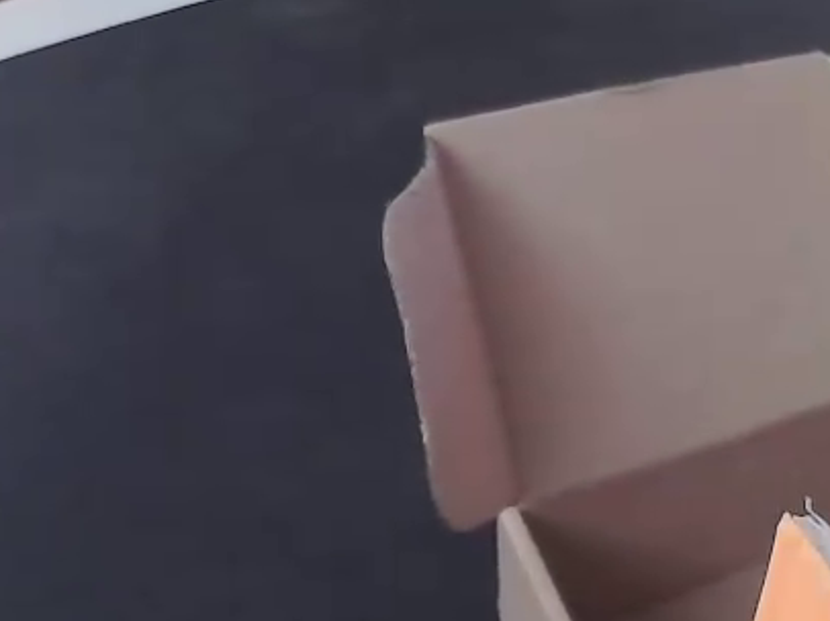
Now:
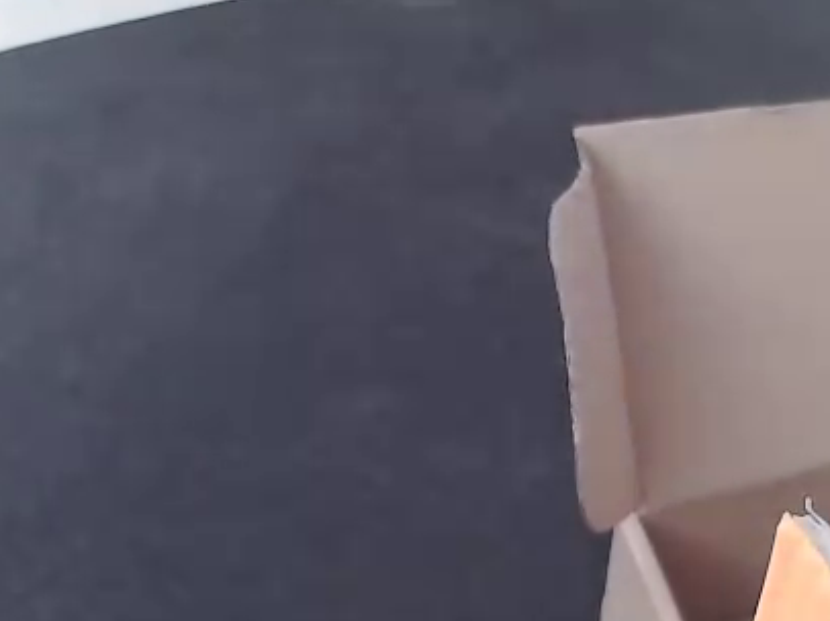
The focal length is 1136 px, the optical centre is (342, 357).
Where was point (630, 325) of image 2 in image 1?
[495, 319]
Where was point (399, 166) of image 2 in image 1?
[288, 176]
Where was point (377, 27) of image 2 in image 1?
[265, 39]
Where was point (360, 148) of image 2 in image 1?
[250, 161]
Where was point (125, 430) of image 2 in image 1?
[29, 459]
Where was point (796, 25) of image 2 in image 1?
[689, 1]
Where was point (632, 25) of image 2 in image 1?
[521, 15]
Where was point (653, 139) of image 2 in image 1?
[506, 131]
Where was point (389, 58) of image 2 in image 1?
[277, 69]
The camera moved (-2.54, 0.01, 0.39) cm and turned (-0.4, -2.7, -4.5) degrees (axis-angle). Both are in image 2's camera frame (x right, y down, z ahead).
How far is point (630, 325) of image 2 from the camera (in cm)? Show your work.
In image 1: (495, 319)
Lens distortion: too large to triangulate
Estimated depth ~ 35.1 cm
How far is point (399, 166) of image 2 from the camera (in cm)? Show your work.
In image 1: (288, 176)
Lens distortion: small
With the camera's turn undone = (288, 176) rotated by (0.4, 2.7, 4.5) degrees = (356, 166)
Disparity in x = 356 - 399 = -43 px
Pixels from centre = 356 - 342 = 14 px
Depth = (focal length * move right - pixels from centre * move ahead) / disparity = (1136 * (-2.54) - 14 * 0.39) / (-43) = (-2885.44 - 5.46) / (-43) = -2890.9 / (-43) = 67.2 cm
